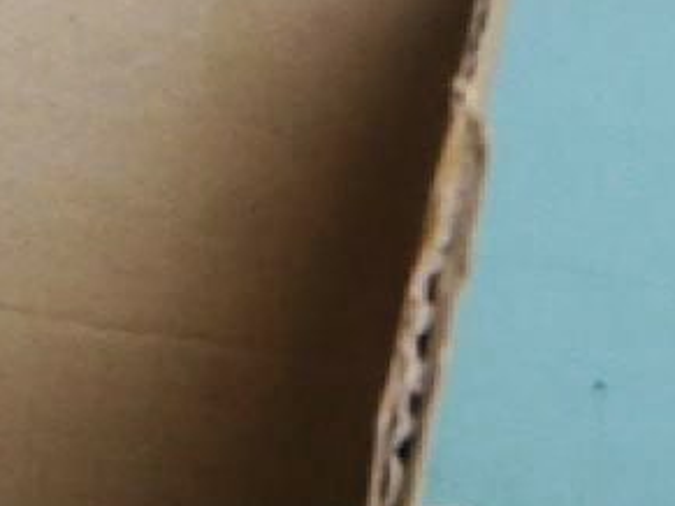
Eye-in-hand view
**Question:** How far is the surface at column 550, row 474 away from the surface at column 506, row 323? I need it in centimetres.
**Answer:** about 2.7 cm

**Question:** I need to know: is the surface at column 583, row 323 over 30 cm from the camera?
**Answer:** no

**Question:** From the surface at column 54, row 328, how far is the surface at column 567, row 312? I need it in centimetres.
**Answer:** about 8.5 cm

